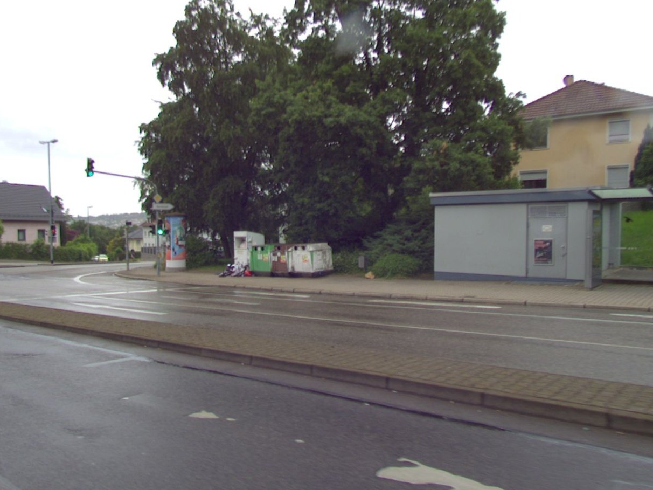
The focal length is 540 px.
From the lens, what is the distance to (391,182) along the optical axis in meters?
28.9

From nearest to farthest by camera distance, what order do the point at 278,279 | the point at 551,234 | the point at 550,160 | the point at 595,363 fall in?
the point at 595,363 < the point at 551,234 < the point at 278,279 < the point at 550,160

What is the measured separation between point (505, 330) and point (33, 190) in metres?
73.6

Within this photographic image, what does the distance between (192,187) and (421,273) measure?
1731cm

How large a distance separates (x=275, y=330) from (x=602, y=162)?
32966mm

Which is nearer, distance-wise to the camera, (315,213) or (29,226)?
(315,213)

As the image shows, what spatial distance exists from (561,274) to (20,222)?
6364 cm

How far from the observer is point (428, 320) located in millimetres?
11648

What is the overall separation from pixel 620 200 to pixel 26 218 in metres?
65.3

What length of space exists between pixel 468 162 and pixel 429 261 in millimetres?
4480

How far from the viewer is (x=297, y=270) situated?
24.7m

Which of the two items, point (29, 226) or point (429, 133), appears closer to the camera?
point (429, 133)

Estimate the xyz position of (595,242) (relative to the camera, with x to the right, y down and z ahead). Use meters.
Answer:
(7.91, -0.07, 16.86)

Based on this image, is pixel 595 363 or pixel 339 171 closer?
pixel 595 363

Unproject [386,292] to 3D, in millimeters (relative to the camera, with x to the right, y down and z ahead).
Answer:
(1983, 1553, 18307)

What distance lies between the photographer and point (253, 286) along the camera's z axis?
2209cm

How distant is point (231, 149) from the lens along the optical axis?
2961cm

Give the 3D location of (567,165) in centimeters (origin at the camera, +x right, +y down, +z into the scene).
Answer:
(1583, -512, 3759)

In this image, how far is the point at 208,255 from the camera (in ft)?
107

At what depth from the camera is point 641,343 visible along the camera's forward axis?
8.75 metres

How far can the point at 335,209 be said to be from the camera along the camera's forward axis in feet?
85.2

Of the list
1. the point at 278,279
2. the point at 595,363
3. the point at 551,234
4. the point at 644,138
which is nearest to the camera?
the point at 595,363

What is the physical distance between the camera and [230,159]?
1288 inches
